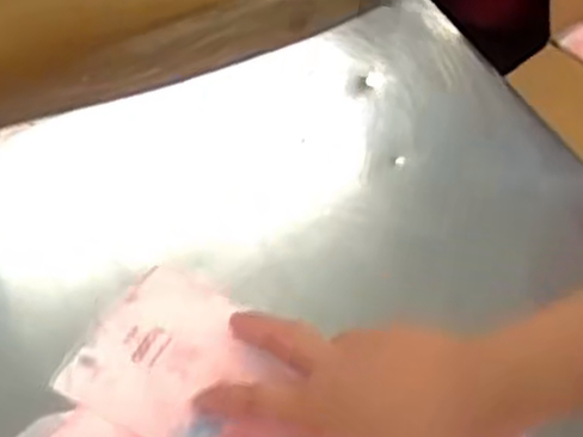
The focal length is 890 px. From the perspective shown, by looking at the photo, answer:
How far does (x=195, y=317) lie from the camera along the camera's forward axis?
54.9 centimetres

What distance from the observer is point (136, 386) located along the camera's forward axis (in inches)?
20.76

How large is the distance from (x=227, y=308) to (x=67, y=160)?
38.2cm

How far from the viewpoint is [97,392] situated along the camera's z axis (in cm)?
53.2

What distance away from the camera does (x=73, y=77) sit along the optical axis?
39.26 inches

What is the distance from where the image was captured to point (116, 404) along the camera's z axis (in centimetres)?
52.4

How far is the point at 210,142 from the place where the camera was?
886mm

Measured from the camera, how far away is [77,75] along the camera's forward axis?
39.32 inches

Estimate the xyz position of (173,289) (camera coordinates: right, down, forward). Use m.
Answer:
(-0.065, 0.039, 0.567)

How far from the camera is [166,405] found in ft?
1.69

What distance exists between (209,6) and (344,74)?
21.0 centimetres

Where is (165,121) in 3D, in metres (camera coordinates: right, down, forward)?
(-0.114, -0.096, 0.891)

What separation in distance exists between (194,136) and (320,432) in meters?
0.47

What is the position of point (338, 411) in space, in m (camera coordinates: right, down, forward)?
(0.026, 0.093, 0.462)

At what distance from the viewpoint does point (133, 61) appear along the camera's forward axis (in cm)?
99.6

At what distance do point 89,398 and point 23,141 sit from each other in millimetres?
406
